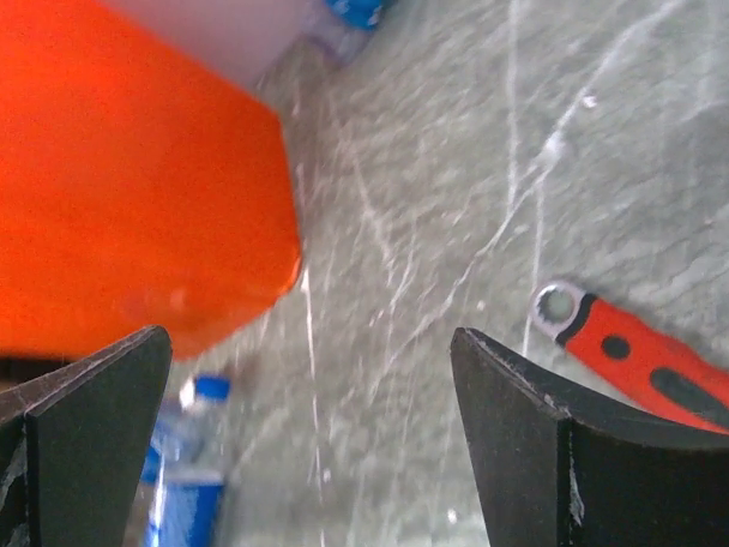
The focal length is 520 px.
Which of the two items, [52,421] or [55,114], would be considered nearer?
[52,421]

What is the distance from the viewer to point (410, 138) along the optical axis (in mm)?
419

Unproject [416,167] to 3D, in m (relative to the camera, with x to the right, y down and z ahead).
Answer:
(0.040, -0.082, 0.406)

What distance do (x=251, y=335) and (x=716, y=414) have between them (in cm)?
37.8

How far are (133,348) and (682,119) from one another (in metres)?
0.295

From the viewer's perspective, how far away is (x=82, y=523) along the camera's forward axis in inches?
3.71

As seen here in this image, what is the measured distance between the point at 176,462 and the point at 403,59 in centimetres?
41.6

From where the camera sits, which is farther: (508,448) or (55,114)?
(55,114)

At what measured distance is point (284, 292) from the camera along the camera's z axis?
1.564 feet

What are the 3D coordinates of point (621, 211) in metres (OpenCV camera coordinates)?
(0.142, -0.034, 0.296)

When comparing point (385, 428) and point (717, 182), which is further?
point (385, 428)

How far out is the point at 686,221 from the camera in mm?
273

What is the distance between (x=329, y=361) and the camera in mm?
422

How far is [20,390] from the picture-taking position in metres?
0.091

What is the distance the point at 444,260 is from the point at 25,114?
0.955ft

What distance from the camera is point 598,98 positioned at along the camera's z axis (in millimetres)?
320

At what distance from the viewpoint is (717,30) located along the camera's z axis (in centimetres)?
28.4

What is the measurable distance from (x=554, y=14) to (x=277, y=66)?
0.330 meters

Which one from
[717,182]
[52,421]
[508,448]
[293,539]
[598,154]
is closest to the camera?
[52,421]

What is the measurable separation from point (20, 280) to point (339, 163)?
273 millimetres

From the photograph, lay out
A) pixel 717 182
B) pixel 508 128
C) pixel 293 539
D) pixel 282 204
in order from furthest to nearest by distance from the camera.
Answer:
pixel 282 204 → pixel 293 539 → pixel 508 128 → pixel 717 182

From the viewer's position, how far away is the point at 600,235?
0.300 meters

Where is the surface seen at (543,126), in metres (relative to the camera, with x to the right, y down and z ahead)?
(0.114, -0.094, 0.341)
